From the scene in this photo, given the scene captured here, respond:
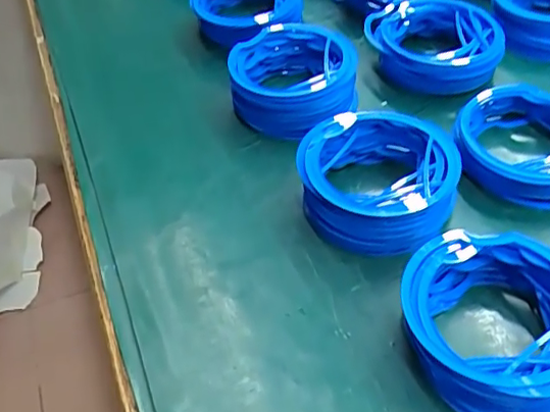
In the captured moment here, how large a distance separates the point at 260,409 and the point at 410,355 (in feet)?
0.286

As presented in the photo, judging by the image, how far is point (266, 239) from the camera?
1.267ft

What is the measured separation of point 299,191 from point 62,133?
0.659 feet

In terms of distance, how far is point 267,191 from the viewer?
16.52 inches

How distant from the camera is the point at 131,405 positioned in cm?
31.5

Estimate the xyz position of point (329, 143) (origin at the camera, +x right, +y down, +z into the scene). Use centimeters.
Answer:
(3.7, -4.3, 40.4)

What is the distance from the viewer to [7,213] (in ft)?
4.194

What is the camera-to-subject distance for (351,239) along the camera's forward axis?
371 mm

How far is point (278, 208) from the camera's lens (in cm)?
40.8

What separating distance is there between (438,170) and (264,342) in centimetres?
15.4

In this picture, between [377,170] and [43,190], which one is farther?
[43,190]

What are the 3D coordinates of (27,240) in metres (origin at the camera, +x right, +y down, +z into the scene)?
(-0.547, 0.075, 1.296)

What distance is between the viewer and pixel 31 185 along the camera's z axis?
1.355 metres

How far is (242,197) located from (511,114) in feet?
0.726

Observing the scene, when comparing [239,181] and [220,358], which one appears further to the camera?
[239,181]

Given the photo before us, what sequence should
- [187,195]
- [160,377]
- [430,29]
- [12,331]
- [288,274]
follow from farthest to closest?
[12,331] → [430,29] → [187,195] → [288,274] → [160,377]

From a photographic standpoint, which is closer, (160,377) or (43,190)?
(160,377)

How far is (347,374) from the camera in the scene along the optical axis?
1.042 ft

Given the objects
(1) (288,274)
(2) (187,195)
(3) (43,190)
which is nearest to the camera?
(1) (288,274)

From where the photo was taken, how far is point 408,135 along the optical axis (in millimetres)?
419

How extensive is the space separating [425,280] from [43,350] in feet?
3.582

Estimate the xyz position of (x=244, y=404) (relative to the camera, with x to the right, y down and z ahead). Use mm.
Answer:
(-16, 105, 309)

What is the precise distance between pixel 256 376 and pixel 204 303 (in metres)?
0.057
